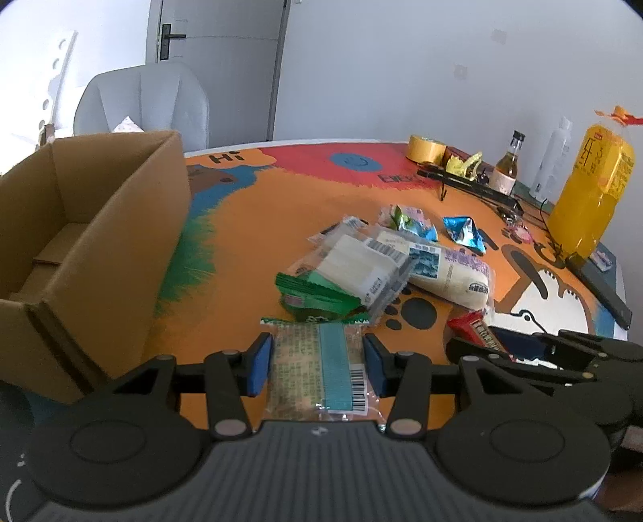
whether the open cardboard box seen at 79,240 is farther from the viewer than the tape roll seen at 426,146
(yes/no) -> no
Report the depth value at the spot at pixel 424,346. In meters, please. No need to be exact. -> ~0.21m
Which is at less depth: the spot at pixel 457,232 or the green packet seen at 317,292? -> the green packet seen at 317,292
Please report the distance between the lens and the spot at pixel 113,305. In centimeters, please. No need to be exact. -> ~12cm
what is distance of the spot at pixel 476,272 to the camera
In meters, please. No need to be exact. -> ~0.24m
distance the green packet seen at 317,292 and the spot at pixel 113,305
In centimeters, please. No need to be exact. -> ~12cm
